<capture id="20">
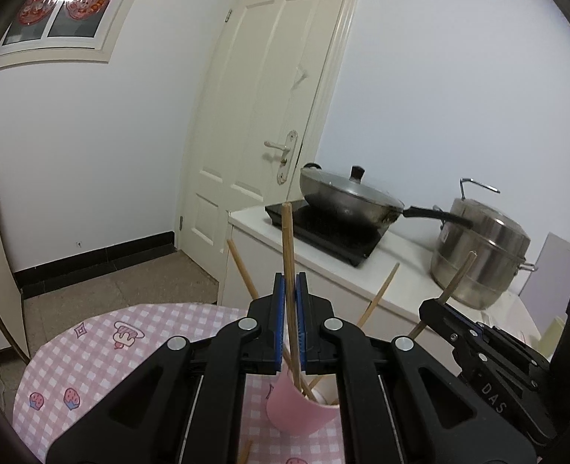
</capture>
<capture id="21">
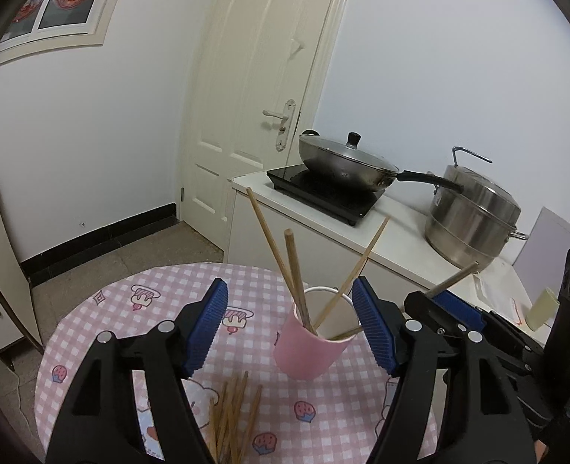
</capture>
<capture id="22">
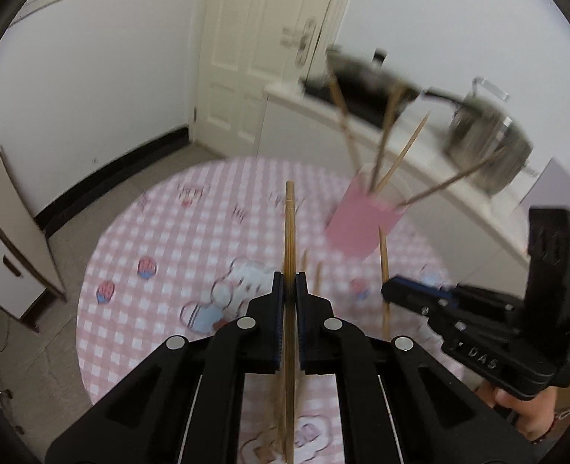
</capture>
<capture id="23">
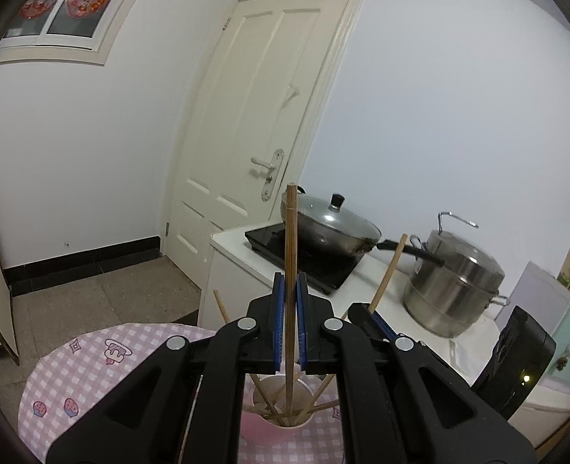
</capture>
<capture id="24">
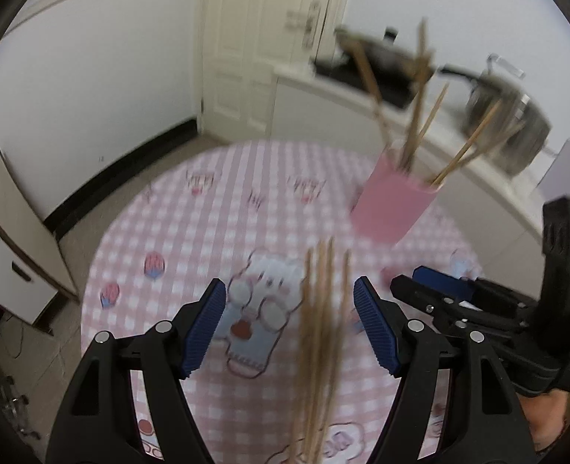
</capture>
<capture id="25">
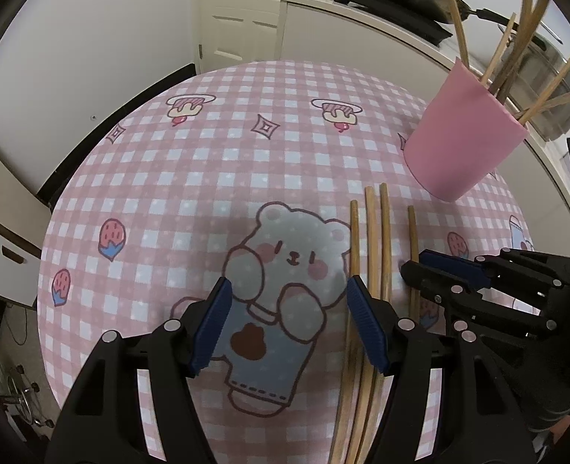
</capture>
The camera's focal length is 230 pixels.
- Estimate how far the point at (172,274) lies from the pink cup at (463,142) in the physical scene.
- 0.218 m
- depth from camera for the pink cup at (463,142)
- 0.120 m
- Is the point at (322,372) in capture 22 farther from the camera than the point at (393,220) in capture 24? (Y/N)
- N
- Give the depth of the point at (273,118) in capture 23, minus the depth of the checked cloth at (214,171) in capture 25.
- 0.825 m
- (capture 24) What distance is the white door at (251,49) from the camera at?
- 0.919 m
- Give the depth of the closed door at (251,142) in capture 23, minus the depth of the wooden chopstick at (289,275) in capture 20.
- 0.948 m
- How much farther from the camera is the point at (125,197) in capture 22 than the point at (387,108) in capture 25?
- 0.936 m
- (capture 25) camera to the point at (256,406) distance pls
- 0.102 m
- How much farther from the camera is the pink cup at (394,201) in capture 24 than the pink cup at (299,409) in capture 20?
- 0.060 m
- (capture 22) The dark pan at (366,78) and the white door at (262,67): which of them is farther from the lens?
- the white door
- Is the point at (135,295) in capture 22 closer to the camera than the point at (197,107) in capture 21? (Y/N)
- Y
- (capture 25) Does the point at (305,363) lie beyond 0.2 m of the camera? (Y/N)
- N
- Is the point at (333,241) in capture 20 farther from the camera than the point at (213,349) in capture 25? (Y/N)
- Y
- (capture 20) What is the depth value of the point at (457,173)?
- 0.631 m
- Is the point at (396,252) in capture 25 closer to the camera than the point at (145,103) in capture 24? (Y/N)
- Y
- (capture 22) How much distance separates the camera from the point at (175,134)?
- 1.495 m
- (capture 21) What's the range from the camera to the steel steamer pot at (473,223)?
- 0.419 m
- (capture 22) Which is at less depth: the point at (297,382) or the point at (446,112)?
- the point at (297,382)
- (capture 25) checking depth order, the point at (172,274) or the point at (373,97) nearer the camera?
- the point at (172,274)
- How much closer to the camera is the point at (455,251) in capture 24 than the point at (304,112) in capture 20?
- 0.611 m
